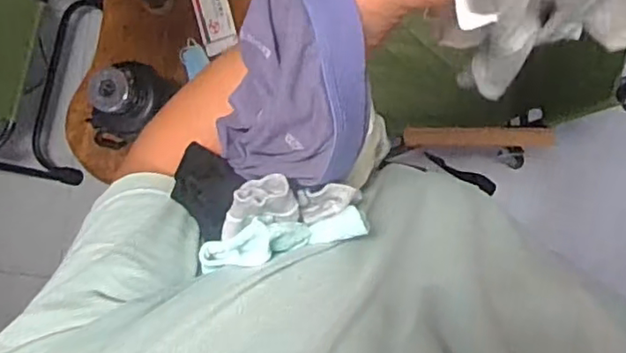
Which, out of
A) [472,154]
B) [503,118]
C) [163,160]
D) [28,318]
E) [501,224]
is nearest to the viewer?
[28,318]

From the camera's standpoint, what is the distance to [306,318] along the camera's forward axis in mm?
327

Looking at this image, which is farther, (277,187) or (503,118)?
(503,118)

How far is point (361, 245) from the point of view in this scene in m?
0.395

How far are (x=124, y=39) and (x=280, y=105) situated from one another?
3.231ft

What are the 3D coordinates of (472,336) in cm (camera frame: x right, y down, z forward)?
(8.7, 8.7, 33.5)

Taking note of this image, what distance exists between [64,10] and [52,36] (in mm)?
108

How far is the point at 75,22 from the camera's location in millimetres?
1792

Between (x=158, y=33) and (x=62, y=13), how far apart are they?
61.8 cm

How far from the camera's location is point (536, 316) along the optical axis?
356 millimetres

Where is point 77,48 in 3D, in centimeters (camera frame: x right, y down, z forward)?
(-70.0, -38.1, 182.1)

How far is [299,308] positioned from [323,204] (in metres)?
0.082

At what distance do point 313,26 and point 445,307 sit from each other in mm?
180

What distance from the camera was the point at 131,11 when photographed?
1213mm

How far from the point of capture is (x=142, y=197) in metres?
0.409

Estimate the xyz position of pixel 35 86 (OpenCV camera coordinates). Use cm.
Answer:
(-74.0, -24.1, 163.8)

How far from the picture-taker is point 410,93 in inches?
57.49

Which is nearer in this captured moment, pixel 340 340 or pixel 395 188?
pixel 340 340

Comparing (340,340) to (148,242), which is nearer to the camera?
(340,340)

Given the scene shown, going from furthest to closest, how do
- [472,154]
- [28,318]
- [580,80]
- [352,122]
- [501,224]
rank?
[472,154] → [580,80] → [501,224] → [352,122] → [28,318]

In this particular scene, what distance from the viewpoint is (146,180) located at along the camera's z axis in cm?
41.7

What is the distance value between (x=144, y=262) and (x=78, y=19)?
1641 mm

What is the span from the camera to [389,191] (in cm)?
50.3
